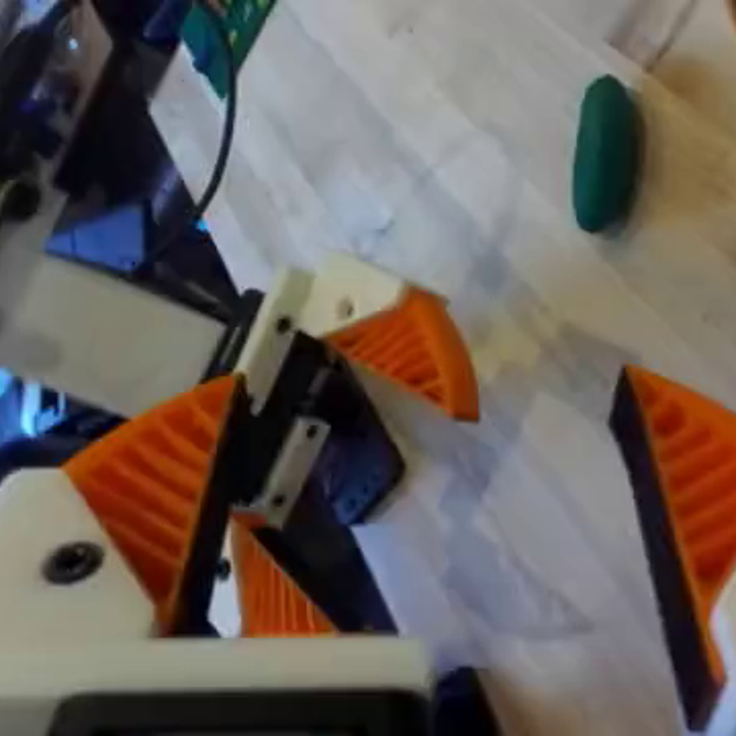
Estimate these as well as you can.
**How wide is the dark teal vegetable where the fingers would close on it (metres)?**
Somewhere near 0.039 m.

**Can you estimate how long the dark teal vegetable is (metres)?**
close to 0.087 m

